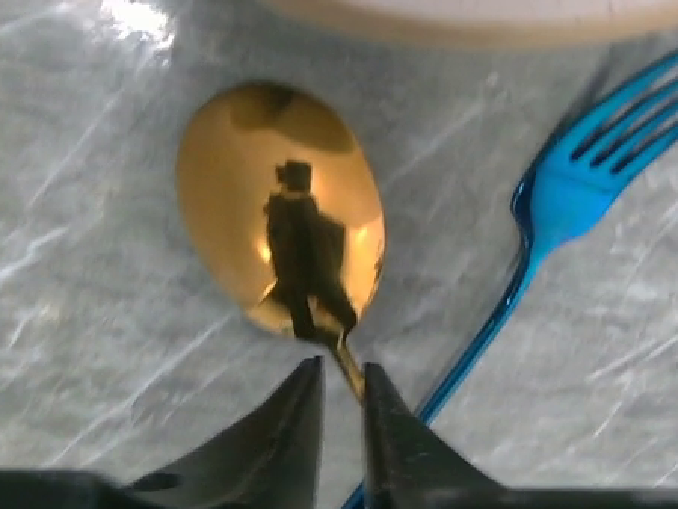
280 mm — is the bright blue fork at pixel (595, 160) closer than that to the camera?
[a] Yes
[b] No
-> [a]
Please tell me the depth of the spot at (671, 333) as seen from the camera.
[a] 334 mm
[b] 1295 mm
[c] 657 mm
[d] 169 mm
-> [d]
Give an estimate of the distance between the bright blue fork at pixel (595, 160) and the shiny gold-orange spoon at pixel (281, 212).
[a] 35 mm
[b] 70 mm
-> [b]
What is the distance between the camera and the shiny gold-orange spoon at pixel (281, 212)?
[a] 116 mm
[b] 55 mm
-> [a]
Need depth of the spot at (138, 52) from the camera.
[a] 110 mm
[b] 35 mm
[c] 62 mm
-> [a]
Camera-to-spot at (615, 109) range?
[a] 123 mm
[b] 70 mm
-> [a]
